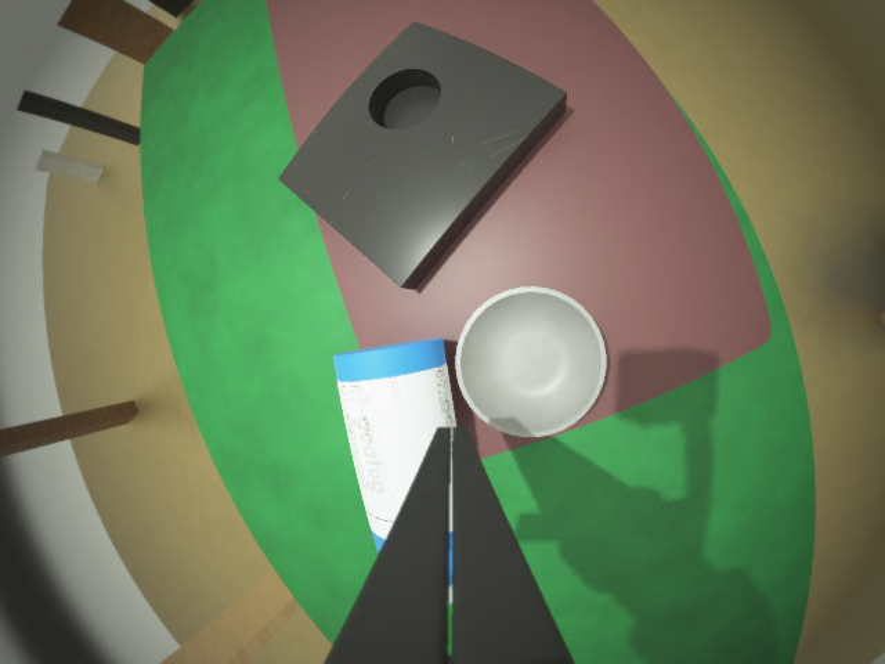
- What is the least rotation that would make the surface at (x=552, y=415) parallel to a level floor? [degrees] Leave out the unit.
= 58
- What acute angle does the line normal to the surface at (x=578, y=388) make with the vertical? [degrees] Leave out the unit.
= 53
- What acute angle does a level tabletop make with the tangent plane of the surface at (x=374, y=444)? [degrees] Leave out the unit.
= 6
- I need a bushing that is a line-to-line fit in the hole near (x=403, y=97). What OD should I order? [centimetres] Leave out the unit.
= 5
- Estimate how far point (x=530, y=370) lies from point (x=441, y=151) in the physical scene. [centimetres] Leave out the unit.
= 15
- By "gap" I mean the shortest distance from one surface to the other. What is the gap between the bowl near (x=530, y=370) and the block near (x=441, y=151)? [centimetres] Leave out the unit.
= 5
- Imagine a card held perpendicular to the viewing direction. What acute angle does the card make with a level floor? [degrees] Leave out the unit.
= 15
